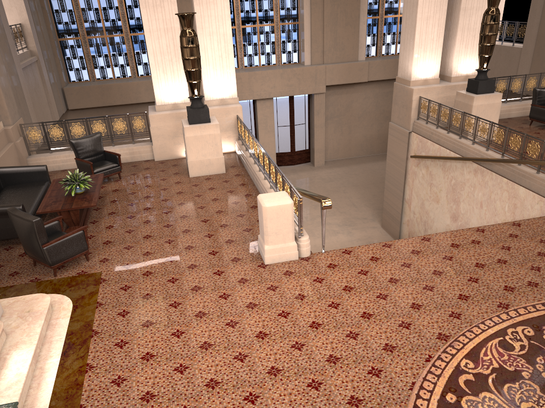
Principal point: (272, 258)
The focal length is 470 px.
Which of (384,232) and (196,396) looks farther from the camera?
(384,232)

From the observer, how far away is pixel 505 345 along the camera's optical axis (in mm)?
4464

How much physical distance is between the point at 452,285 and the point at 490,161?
381cm

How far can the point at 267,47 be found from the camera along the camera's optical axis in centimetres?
1666

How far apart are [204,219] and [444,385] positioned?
14.7ft

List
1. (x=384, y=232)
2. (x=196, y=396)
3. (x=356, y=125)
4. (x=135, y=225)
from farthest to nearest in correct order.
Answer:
(x=356, y=125) → (x=384, y=232) → (x=135, y=225) → (x=196, y=396)

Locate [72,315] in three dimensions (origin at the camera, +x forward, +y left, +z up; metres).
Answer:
(5.23, 2.23, -0.64)

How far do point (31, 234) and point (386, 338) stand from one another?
427 centimetres

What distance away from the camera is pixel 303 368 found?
14.1 feet

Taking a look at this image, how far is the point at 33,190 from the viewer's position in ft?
24.9

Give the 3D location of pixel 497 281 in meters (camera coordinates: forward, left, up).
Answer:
(5.38, -2.59, -0.28)

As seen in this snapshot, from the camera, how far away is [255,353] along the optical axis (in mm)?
4529

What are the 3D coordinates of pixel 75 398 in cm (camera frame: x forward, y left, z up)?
(413, 174, -124)

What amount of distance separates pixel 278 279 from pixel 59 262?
2.78 metres

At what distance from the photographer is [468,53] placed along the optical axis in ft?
35.5

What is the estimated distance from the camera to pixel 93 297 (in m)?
5.53

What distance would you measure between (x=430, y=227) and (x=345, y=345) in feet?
23.5

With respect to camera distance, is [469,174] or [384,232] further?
[384,232]

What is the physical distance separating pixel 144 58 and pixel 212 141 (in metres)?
9.06

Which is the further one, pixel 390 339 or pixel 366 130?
pixel 366 130

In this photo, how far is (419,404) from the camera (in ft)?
12.8

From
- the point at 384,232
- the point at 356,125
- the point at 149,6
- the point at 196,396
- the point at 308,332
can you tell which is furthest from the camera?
the point at 356,125

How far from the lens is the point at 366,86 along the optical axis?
1780 cm
